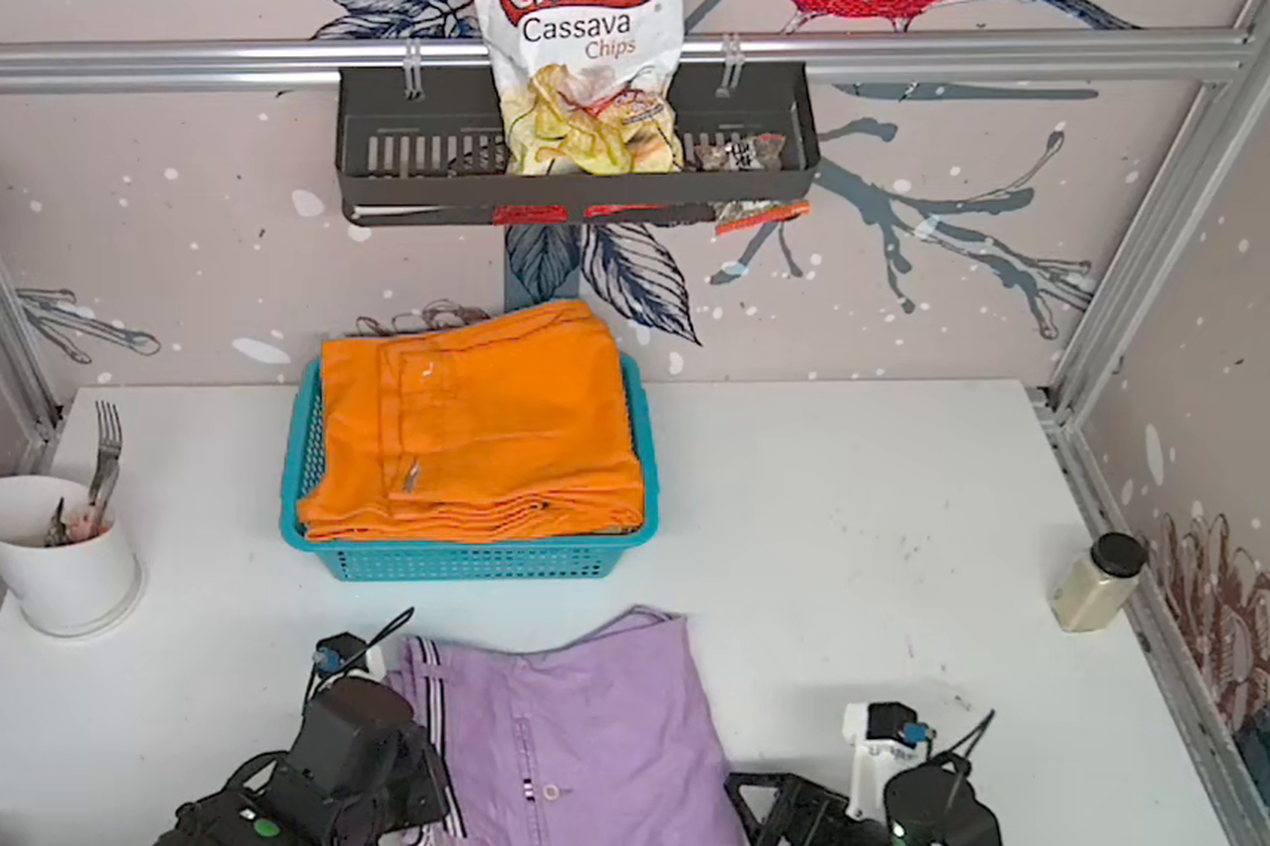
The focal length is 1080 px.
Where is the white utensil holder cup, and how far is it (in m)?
(64, 553), 0.960 m
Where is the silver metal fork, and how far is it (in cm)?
(104, 473), 103.2 cm
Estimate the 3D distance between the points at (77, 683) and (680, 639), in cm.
56.7
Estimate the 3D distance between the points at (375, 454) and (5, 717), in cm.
42.1
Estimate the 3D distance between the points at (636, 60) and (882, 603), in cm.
56.6
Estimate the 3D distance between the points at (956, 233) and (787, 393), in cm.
24.2
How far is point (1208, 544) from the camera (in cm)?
104.2
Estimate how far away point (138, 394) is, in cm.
124.8
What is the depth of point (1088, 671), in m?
1.011
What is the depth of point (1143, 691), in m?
1.008
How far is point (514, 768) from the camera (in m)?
0.919
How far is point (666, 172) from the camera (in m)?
0.895
